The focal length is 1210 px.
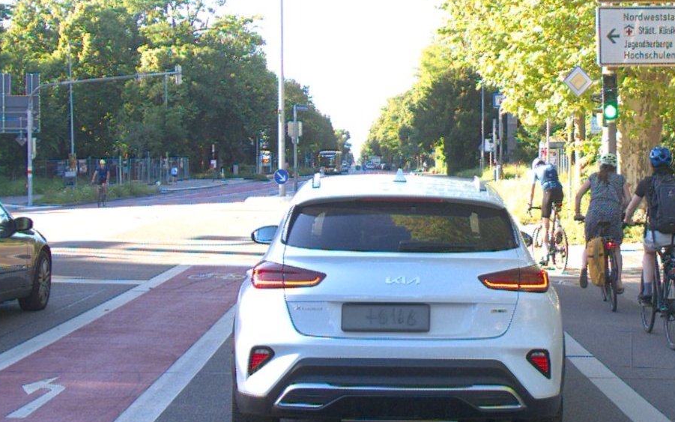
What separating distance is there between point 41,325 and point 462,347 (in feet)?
23.2

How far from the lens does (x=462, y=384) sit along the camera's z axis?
5970 mm

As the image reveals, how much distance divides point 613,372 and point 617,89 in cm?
1711

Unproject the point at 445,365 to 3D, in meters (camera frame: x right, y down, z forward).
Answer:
(0.54, 0.73, 6.01)

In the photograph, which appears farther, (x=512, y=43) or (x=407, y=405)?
(x=512, y=43)

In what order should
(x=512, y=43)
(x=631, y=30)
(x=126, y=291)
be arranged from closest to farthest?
(x=126, y=291) → (x=631, y=30) → (x=512, y=43)

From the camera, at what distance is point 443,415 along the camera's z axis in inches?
236

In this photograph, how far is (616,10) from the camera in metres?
21.8

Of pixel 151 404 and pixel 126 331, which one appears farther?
pixel 126 331

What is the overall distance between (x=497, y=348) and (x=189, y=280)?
10965mm

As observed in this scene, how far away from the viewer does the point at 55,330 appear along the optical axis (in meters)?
11.7

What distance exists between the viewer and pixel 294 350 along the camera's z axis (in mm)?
6114

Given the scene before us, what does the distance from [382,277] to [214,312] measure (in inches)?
292

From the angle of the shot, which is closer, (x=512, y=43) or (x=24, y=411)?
(x=24, y=411)

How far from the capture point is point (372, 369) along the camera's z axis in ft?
20.0

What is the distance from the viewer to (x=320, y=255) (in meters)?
6.19

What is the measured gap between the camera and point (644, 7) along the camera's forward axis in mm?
25612

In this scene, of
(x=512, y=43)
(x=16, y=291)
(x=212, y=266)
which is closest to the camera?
(x=16, y=291)

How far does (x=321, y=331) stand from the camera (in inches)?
241

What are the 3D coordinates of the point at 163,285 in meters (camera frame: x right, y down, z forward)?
(-2.26, 0.92, 16.07)

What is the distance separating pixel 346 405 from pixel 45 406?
269 cm

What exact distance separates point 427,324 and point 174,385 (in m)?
3.22

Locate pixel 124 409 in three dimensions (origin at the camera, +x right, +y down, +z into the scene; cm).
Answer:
(-136, 121, 792)
